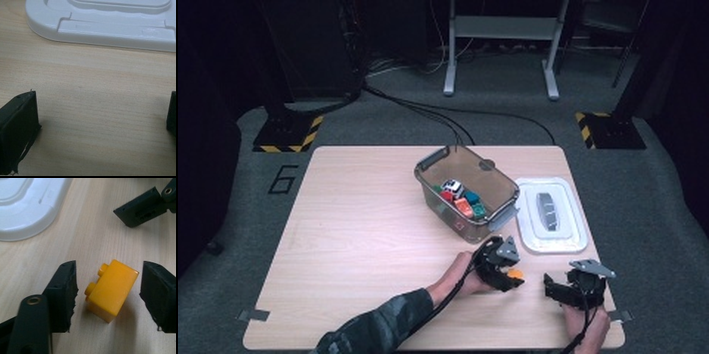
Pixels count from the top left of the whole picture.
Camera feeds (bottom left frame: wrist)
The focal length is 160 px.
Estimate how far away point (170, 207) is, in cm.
12.0
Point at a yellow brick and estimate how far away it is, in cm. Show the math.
Location: (111, 288)
Edges: (96, 282), (126, 298)
Span in pixels = sqrt((126 - 96)^2 + (298 - 282)^2) = 34 px
Physical span: about 2.0 cm
Depth = focal length * physical span / span in pixels = 160 * 2.0 / 34 = 9.4 cm
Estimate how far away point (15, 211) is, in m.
0.153
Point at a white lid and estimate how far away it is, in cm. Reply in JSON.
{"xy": [3, 207], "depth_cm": 15.6}
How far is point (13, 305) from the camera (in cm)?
12.0
